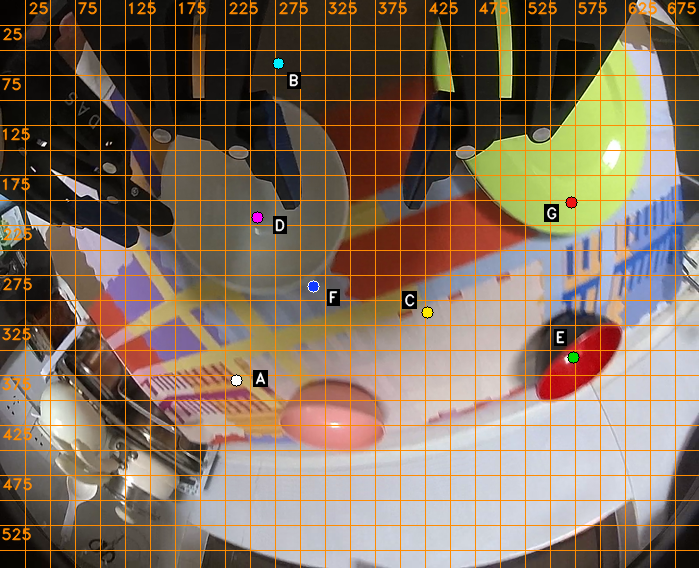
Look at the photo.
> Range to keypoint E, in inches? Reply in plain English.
The depth of keypoint E is 9.0 inches.
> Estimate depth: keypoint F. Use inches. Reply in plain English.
The distance from the camera to keypoint F comes out to 9.2 inches.
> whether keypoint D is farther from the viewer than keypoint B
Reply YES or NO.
YES
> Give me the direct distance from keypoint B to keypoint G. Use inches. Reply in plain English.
As the crow flies, keypoint B to keypoint G is 9.6 inches.
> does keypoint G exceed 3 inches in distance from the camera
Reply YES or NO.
YES
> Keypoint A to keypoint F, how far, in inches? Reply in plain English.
Taking depth into account, keypoint A and keypoint F are 8.1 inches apart.
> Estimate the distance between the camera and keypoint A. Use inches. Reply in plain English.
Measured from the camera, keypoint A is 12.8 inches away.
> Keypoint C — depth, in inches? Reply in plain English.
The estimated depth of keypoint C from the camera is 9.4 inches.
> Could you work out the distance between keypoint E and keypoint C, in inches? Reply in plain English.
Keypoint C lies at a distance from keypoint E of about 8.2 inches.
